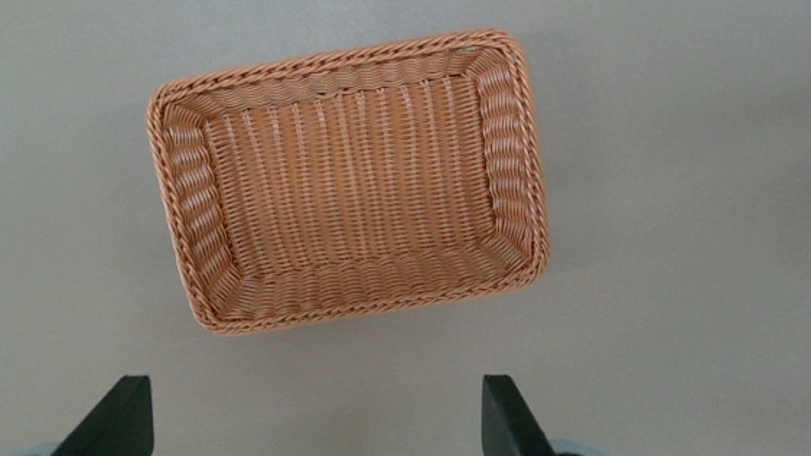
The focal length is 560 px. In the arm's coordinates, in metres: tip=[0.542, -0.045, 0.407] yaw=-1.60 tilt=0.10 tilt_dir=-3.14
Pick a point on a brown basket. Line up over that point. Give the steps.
Brown basket: pixel (349, 183)
Spot straight below the gripper: (341, 163)
Error right in the picture ≈ 0.007 m
Error up in the picture ≈ -0.021 m
Picture right, in the arm's axes = (cos(yaw), sin(yaw)) = (cos(-1.60), sin(-1.60)) = (-0.029, -1.000)
Picture up, in the arm's axes = (-sin(yaw), cos(yaw)) = (1.000, -0.029)
Move = error right * picture right + error up * picture up = 0.007 * (-0.029, -1.000) + (-0.021) * (1.000, -0.029) = (-0.021, -0.006) m
New position = tip + move = (0.542, -0.045) + (-0.021, -0.006) = (0.521, -0.051) m
Length of the move = sqrt((-0.021)^2 + (-0.006)^2) = 0.022 m
Lined up to begin with (within 0.02 m)? 0.022 >= 0.02, so no
